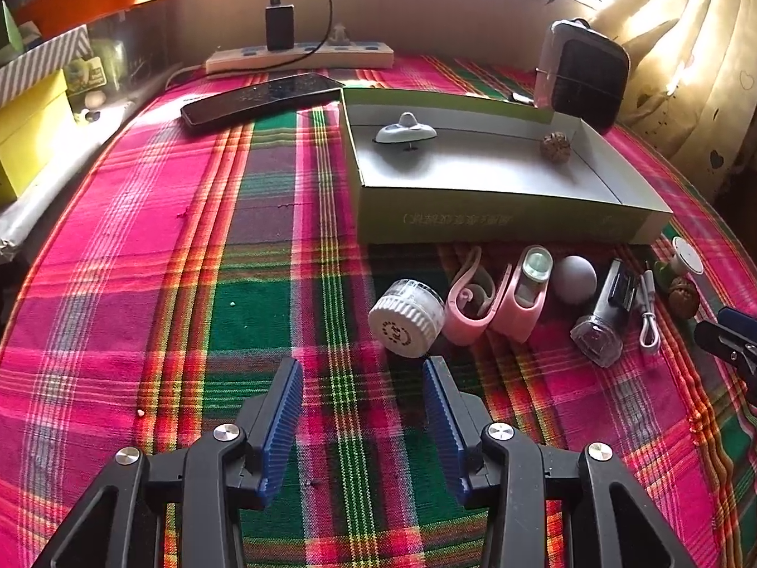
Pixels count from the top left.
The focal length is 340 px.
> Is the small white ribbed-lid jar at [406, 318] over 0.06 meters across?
No
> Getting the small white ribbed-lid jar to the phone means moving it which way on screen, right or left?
Left
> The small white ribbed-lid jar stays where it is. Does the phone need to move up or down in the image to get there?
Down
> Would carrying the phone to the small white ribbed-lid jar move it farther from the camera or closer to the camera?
Closer
